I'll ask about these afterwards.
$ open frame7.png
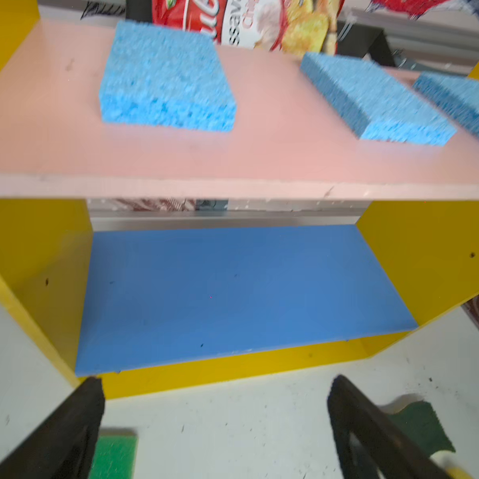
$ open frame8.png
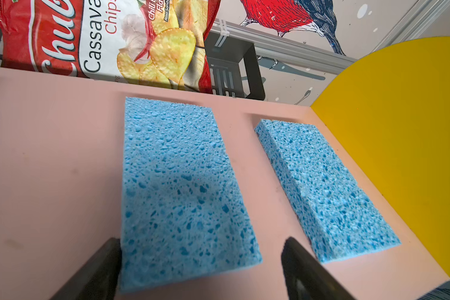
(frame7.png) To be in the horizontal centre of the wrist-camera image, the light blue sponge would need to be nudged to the right.
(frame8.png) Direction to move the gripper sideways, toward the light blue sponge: right.
